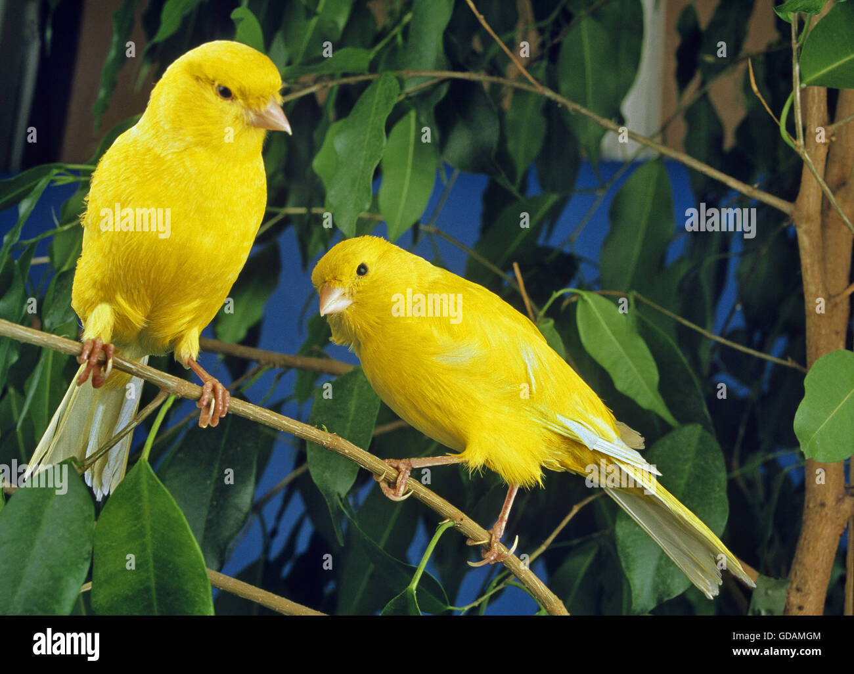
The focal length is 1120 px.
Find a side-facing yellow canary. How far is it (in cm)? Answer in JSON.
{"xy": [165, 242], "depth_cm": 28.6}
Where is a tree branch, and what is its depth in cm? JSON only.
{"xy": [578, 111], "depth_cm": 33.0}
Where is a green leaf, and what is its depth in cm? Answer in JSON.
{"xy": [694, 491], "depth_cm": 31.5}
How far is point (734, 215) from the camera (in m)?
0.366
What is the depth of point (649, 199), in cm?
35.2
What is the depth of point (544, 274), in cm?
34.9
